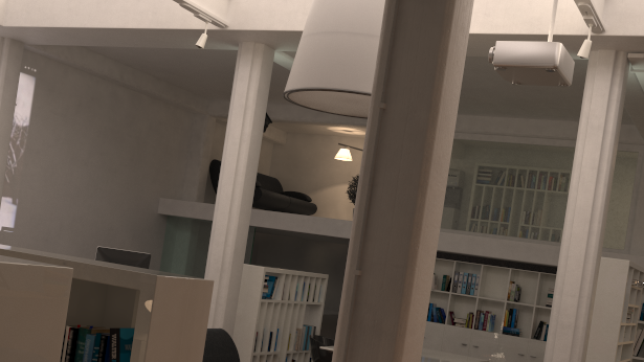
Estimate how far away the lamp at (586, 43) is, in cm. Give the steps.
Edges: (590, 25), (582, 58)
Physical span: about 36.1 cm
Apparent span = sqrt((590 - 582)^2 + (58 - 25)^2) = 34 px
Focal length: about 930 px
Distance from the camera = focal length * physical span / apparent span = 930 * 36.1 / 34 = 987.4 cm
